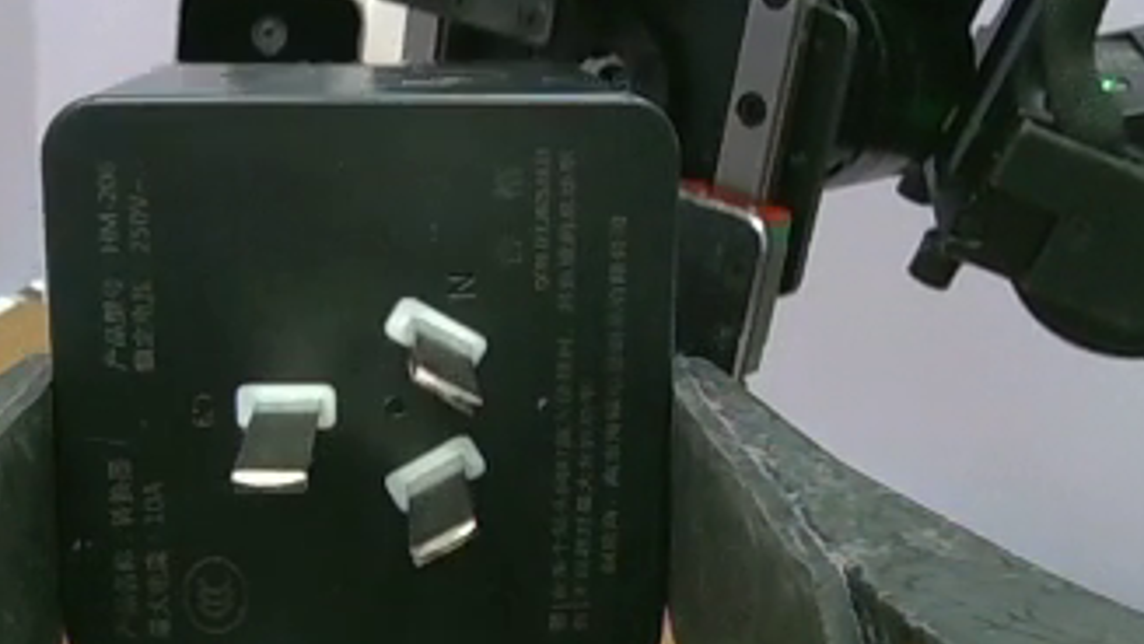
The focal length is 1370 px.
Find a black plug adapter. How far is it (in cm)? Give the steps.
Location: (365, 299)
Edge pixels: (56, 379), (668, 373)
Span in pixels = sqrt((668 - 56)^2 + (379 - 373)^2) = 612 px
Actual span ≈ 5.6 cm
Distance from the camera = focal length * actual span / span in pixels = 1370 * 5.6 / 612 = 12.5 cm
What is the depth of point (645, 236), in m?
0.124
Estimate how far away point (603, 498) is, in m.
0.126
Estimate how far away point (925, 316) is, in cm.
70.1
